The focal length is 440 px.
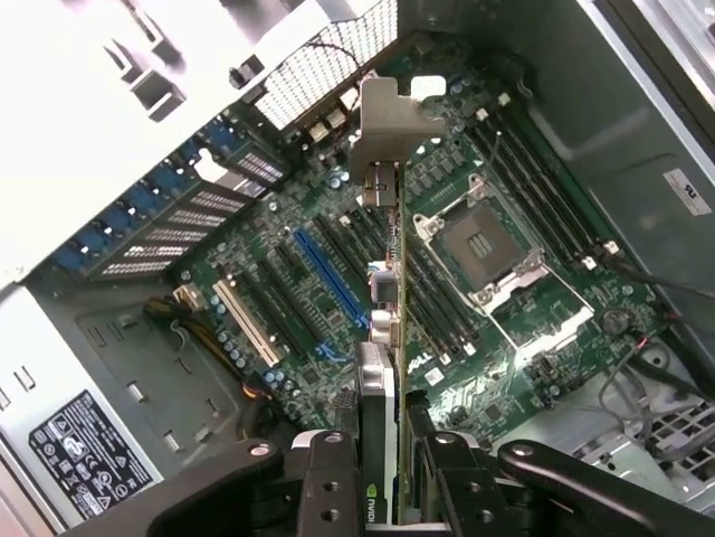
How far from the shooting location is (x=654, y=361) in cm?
36.8

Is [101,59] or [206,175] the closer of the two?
[206,175]

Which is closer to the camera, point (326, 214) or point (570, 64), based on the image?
point (570, 64)

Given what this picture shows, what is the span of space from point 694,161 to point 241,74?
0.230m

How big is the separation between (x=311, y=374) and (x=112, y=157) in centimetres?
27.5

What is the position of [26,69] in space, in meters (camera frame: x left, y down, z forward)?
(0.316, -0.195, 0.416)

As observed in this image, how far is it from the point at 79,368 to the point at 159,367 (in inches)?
2.51

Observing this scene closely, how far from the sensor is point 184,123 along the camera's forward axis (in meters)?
0.230

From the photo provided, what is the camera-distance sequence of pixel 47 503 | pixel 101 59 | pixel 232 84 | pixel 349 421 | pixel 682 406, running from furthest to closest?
pixel 101 59 > pixel 682 406 > pixel 47 503 > pixel 232 84 > pixel 349 421

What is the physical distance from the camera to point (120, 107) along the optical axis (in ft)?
1.339

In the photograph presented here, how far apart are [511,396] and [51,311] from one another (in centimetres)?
33.9

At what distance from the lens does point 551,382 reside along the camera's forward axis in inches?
14.33

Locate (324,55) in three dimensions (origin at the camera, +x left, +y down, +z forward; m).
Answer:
(0.020, -0.138, 0.277)

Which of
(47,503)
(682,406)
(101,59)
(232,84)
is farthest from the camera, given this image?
(101,59)

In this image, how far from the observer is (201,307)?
38.0 centimetres

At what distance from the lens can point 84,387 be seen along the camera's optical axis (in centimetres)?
25.0

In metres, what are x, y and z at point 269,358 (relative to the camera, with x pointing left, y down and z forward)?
(0.073, 0.072, 0.373)

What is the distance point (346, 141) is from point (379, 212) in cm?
6.5

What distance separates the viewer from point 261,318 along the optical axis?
0.386 meters

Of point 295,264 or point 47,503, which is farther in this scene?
point 295,264

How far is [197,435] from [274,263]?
151 millimetres

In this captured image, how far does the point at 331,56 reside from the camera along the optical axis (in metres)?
0.284

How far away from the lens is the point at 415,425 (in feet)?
0.417
